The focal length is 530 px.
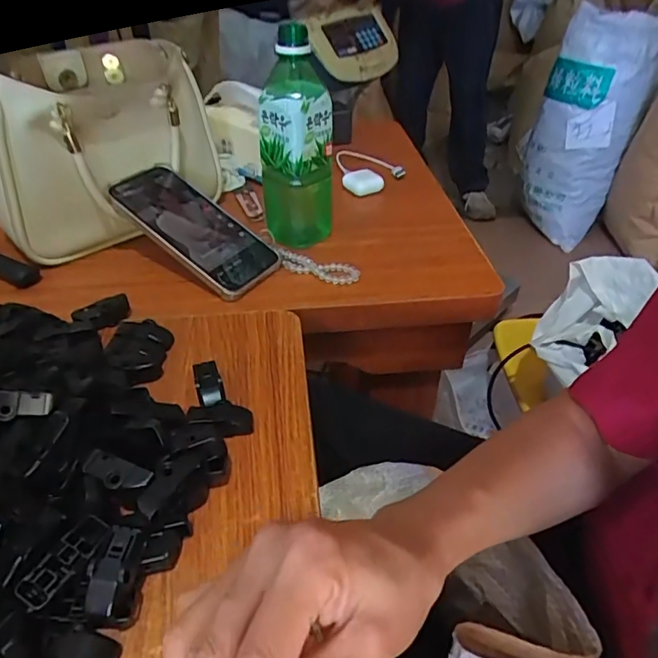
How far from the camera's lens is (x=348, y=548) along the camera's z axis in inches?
7.73

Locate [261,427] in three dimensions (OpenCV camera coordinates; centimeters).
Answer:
(-4.8, 6.9, 37.1)

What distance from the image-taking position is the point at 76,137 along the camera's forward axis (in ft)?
1.515

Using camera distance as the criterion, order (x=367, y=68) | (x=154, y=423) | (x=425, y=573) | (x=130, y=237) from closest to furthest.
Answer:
(x=425, y=573) < (x=154, y=423) < (x=130, y=237) < (x=367, y=68)

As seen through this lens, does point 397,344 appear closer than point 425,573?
No

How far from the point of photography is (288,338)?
440 millimetres

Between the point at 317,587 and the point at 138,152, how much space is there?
48.6 centimetres

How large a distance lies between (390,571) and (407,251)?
391 millimetres

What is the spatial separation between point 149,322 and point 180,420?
11.7 centimetres

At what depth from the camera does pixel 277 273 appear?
20.33 inches

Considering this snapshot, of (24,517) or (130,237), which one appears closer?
(24,517)

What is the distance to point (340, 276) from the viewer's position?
510 millimetres

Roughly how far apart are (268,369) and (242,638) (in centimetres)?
24.8

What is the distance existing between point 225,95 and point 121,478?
0.526 m

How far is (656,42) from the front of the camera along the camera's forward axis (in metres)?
1.316

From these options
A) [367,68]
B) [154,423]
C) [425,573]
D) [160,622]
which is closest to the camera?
[425,573]

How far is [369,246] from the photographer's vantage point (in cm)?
55.5

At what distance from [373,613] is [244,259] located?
17.32 inches

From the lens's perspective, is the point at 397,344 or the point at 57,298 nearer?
the point at 57,298

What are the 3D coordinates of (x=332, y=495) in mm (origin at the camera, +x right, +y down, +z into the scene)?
(3, 147, 465)

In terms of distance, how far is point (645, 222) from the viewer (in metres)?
1.437

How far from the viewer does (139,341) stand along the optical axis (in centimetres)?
41.4

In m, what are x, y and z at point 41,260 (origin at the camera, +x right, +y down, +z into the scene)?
(-0.280, -0.067, 0.511)
